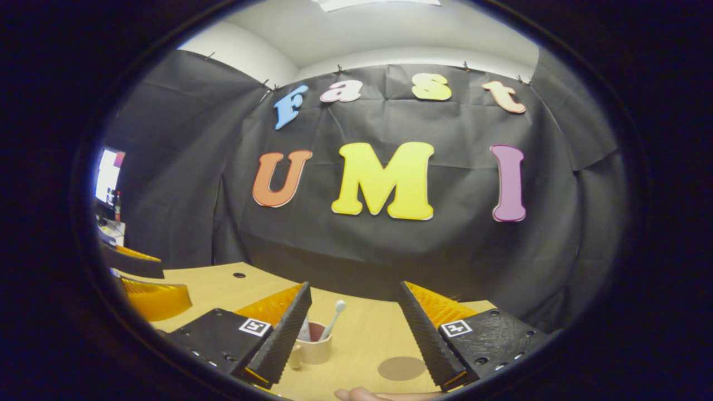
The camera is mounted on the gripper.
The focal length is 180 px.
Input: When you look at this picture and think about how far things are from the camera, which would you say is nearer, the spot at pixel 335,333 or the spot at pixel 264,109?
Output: spot at pixel 335,333
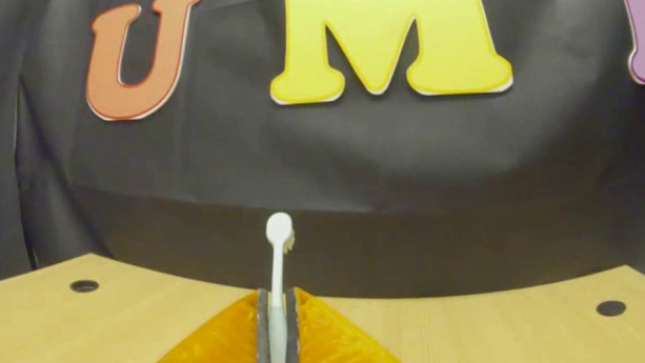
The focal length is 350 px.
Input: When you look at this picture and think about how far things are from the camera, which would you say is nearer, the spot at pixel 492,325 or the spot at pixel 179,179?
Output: spot at pixel 492,325
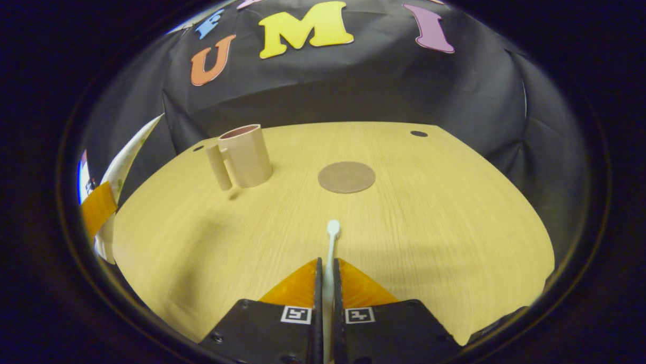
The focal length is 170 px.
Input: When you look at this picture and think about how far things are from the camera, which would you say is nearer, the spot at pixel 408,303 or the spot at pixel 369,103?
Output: spot at pixel 408,303
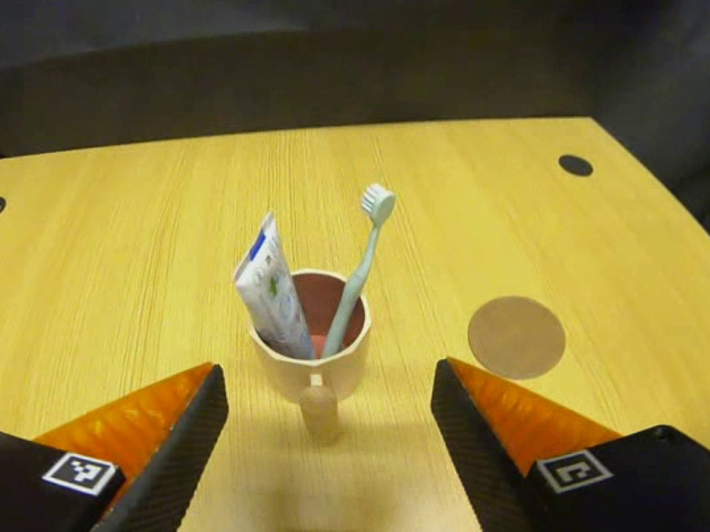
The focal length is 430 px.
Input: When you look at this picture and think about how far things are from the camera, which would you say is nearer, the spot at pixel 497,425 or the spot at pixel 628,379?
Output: spot at pixel 497,425
